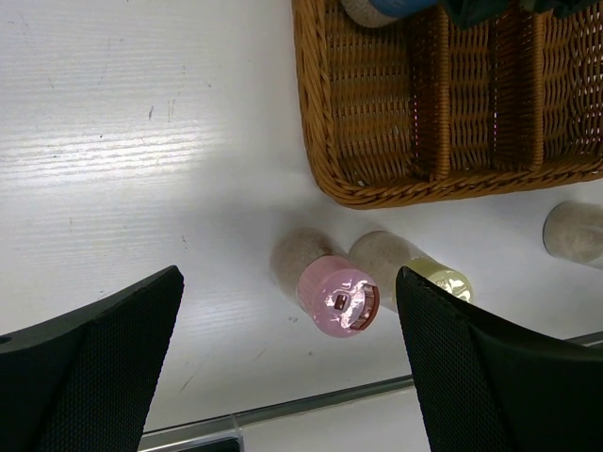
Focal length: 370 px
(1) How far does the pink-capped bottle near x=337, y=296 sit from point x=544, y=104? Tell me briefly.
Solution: Best guess: 299 mm.
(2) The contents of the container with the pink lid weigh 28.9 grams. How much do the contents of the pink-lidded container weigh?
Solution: 28.9 grams
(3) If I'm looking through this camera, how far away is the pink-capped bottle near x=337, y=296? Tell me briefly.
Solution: I'd say 231 mm.
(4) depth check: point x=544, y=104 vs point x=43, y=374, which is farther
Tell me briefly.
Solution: Probably point x=544, y=104.
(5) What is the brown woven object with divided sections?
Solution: A wicker basket
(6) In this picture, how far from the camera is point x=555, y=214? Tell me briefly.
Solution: It's roughly 387 mm from the lens.
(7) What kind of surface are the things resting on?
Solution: They are on a white surface with faint wood-like grain and a few dark marks.
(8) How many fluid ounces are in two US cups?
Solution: 16 fluid ounces
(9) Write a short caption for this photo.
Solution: A gripper's dark fingers reach toward small capped shakers beside a divided wicker basket on a white surface.
